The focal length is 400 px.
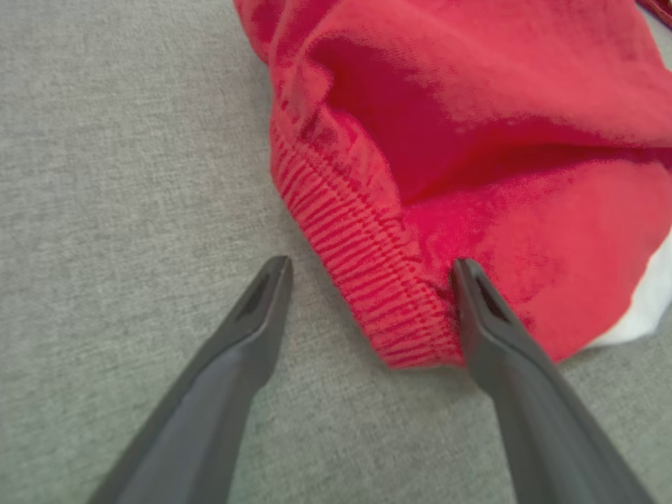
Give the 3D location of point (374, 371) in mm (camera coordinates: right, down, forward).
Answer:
(10, 31, 103)

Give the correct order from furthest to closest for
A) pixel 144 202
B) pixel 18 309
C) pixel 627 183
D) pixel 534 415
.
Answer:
pixel 627 183 → pixel 144 202 → pixel 18 309 → pixel 534 415

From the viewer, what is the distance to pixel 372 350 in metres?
0.106

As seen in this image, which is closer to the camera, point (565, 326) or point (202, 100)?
point (565, 326)

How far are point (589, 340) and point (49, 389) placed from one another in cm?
14.3

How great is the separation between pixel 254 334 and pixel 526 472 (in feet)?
0.177

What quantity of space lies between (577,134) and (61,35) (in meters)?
0.186

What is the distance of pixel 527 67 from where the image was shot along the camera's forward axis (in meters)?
0.116

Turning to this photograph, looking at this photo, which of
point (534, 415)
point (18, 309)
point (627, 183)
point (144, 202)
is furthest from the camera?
point (627, 183)

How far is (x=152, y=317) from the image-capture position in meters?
0.098

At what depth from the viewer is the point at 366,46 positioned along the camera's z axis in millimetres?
94

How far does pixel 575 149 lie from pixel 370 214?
0.089 metres

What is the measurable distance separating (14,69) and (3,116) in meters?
0.025

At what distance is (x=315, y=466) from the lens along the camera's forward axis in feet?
0.296

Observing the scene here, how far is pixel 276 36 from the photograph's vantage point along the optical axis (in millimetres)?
104

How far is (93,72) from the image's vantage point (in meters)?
0.138

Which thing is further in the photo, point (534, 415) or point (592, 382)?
point (592, 382)

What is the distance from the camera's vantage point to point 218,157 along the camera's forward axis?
12.7 cm

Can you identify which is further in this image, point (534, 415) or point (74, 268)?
point (74, 268)

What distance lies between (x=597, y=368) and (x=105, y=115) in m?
0.176

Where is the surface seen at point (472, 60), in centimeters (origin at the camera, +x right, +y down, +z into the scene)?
(3.6, -5.1, 10.1)

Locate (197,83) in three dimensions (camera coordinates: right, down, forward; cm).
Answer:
(-5.0, -6.1, 14.4)

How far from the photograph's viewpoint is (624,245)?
5.08 inches
